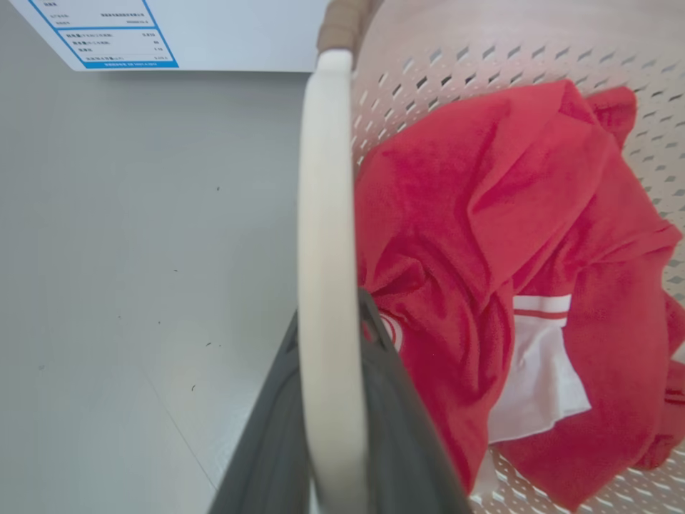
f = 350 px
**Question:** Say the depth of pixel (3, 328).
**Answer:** 20.3 centimeters.

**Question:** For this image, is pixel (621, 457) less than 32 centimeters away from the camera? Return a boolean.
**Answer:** True

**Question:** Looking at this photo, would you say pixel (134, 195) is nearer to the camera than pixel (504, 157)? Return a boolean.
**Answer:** False

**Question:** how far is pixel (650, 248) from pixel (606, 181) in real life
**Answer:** 3.9 centimeters.

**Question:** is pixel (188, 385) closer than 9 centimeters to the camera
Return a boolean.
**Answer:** False

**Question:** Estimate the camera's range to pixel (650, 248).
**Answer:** 16.1 centimeters.

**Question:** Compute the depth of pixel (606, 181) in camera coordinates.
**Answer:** 15.7 centimeters.

